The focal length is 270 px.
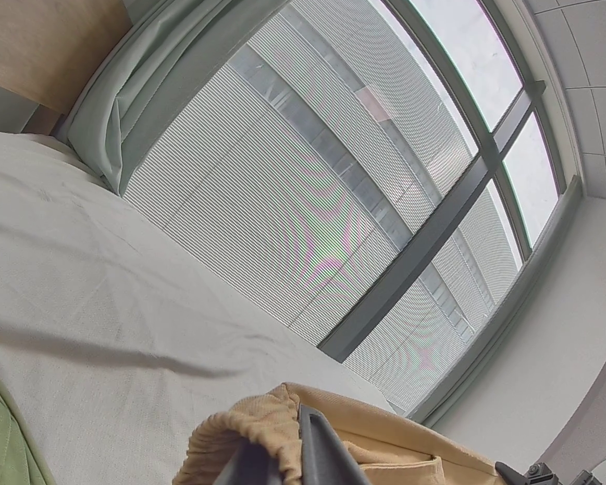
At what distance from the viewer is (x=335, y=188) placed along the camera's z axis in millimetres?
1262

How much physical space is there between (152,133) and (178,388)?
84.4 cm

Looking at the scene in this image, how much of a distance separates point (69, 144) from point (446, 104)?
1.851m

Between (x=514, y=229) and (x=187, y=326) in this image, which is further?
(x=514, y=229)

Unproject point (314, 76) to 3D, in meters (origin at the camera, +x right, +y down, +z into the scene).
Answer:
(0.057, -0.732, 1.102)

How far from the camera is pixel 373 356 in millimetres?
1470

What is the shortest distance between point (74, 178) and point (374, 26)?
4.825 feet

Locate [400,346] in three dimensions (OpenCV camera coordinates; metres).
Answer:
(0.604, 0.624, 1.534)

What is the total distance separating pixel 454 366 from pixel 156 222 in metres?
2.062

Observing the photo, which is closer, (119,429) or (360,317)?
(119,429)

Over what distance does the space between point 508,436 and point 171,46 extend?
267.1 cm

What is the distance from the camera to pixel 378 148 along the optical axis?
130.7cm

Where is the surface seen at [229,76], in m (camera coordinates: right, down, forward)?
(-0.279, -0.662, 0.964)

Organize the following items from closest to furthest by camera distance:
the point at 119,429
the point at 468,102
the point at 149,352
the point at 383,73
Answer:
the point at 119,429, the point at 149,352, the point at 383,73, the point at 468,102

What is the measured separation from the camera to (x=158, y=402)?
0.263 m

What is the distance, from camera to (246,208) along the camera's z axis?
111.2 centimetres

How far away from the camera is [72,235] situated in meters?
0.397

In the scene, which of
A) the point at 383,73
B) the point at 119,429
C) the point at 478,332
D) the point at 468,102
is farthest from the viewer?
the point at 478,332

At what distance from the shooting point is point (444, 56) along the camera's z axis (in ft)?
4.267

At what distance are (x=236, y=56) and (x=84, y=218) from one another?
86.2 centimetres

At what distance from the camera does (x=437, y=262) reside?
150.8cm

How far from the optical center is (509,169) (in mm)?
1637

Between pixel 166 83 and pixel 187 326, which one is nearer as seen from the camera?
pixel 187 326
